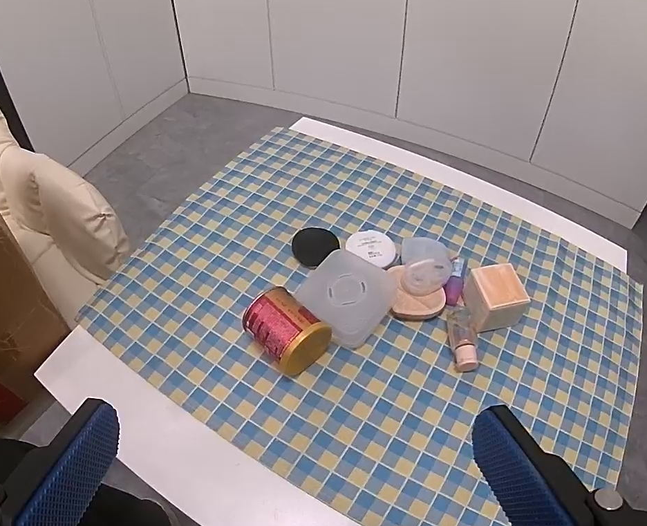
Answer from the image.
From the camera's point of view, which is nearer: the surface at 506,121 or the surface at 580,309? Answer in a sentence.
That would be the surface at 580,309.
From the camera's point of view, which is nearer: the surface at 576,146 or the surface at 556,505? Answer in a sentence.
That would be the surface at 556,505.
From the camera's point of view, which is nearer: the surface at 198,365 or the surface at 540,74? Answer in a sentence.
That would be the surface at 198,365.
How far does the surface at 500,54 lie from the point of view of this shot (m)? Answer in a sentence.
That's 1.040 metres.
